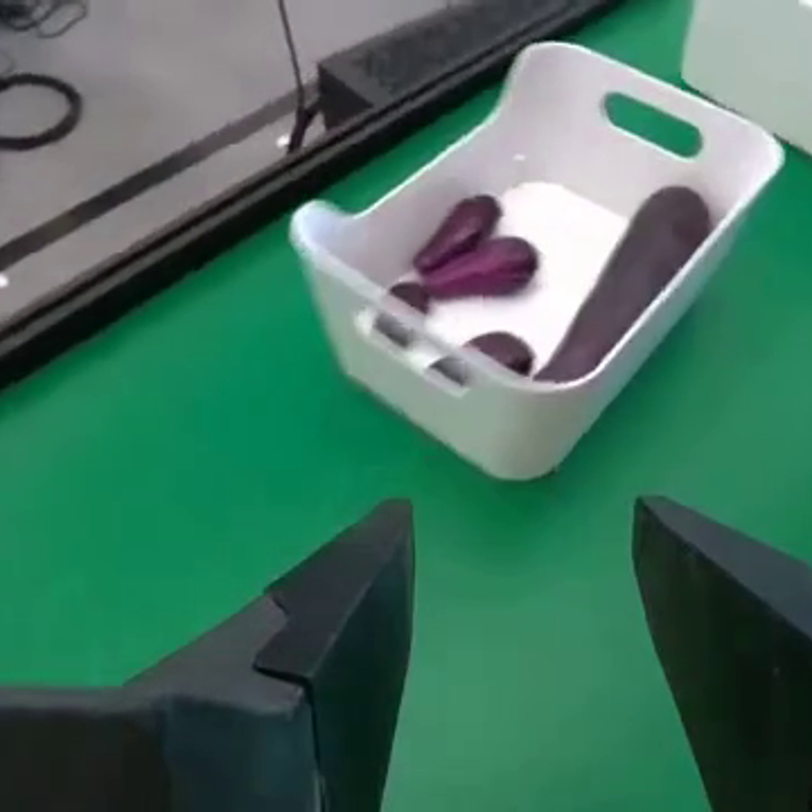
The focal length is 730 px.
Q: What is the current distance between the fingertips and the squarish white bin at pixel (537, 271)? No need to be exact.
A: 12 in
